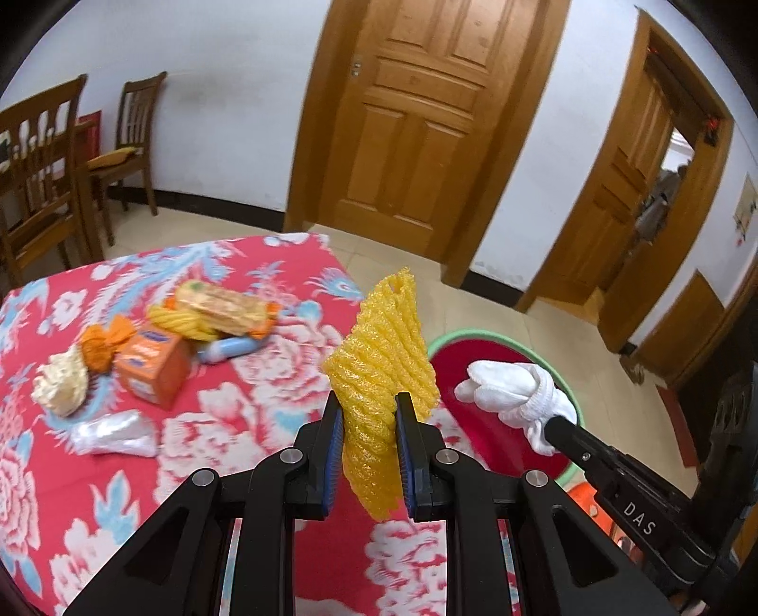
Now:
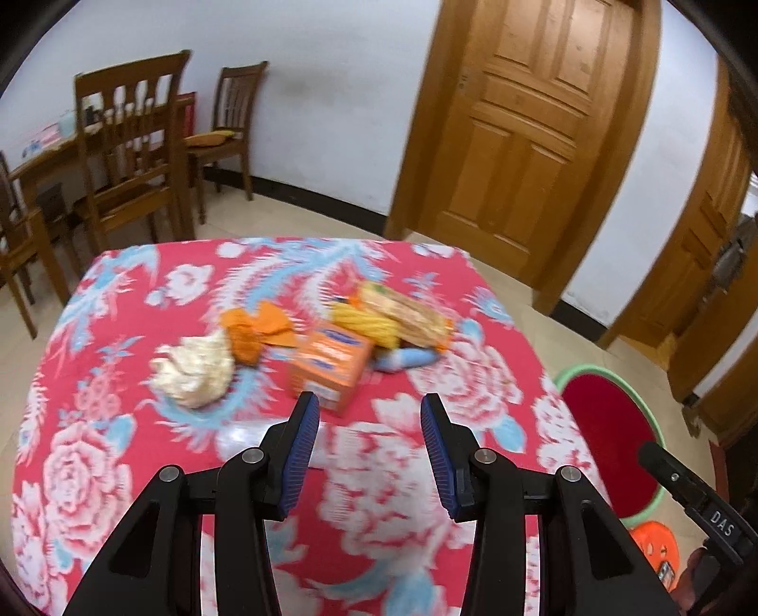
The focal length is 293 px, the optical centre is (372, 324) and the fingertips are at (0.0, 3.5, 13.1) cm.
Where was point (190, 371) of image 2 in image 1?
[54, 383]
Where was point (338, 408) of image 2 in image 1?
[163, 401]
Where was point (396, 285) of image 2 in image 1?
[237, 279]
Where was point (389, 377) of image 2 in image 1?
[214, 368]
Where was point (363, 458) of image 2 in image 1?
[187, 446]
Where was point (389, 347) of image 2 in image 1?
[206, 339]
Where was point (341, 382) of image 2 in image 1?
[150, 376]
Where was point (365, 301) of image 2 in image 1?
[179, 300]
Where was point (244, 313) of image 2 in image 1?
[100, 328]
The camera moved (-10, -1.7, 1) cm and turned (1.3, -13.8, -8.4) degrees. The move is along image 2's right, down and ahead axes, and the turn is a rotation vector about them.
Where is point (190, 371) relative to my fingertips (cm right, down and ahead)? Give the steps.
Match in image 1: (54, 383)
Lens distortion: too large to triangulate
Estimated depth ≈ 17.4 cm
Right of the camera ≈ -12.7 cm
Down from the camera ≈ 3.3 cm
Offset = (right, down, depth) − fingertips = (-12.7, 3.3, 17.4) − (0.0, 3.5, 13.1) = (-12.7, -0.2, 4.3) cm
Between the fingers? no
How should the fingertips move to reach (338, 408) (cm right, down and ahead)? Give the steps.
Match in image 1: (163, 401)
Lens distortion: too large to triangulate
Estimated depth ≈ 20.2 cm
Right of the camera ≈ -2.5 cm
Down from the camera ≈ 6.0 cm
Offset = (right, down, depth) − fingertips = (-2.5, 6.0, 20.2) − (0.0, 3.5, 13.1) = (-2.5, 2.5, 7.1) cm
Between the fingers? no
